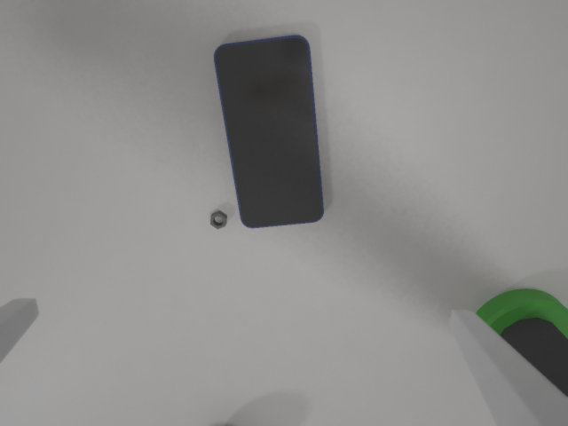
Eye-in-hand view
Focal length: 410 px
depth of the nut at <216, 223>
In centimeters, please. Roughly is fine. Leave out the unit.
35

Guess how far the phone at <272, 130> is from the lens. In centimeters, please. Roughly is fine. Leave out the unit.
31

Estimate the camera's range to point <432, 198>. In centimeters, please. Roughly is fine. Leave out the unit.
34

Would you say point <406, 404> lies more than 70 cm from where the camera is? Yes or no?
no

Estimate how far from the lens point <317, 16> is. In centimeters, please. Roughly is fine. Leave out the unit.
29

